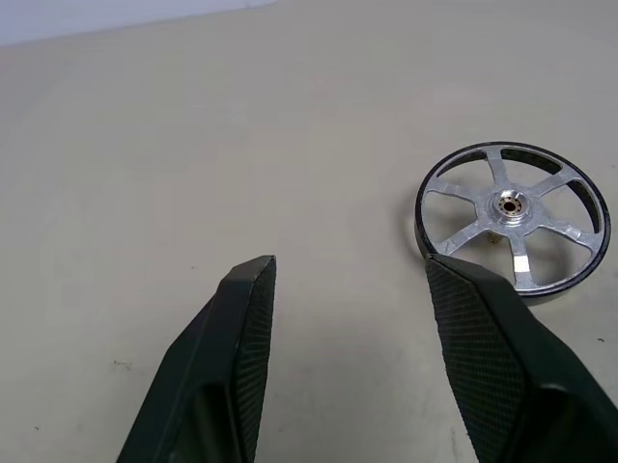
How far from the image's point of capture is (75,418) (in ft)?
0.459

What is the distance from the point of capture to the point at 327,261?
0.184 metres

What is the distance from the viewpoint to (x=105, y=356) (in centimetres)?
15.7

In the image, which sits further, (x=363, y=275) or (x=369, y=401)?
(x=363, y=275)

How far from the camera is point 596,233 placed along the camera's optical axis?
0.155 meters

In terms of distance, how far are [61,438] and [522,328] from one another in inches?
6.12

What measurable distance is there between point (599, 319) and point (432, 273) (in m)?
0.106

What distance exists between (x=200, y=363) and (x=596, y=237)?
0.165 meters

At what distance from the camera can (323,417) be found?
0.125 meters

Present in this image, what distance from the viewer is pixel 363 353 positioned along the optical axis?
0.142 meters

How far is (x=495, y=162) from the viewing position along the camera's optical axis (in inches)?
7.10

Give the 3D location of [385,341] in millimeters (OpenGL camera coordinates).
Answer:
(30, -43, -147)

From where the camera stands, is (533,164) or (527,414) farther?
(533,164)

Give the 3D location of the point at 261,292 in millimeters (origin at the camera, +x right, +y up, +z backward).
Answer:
(-11, -13, -84)

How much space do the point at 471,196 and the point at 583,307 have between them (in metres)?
0.066

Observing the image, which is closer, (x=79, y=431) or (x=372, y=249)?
(x=79, y=431)

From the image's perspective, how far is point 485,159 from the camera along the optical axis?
19.2 centimetres
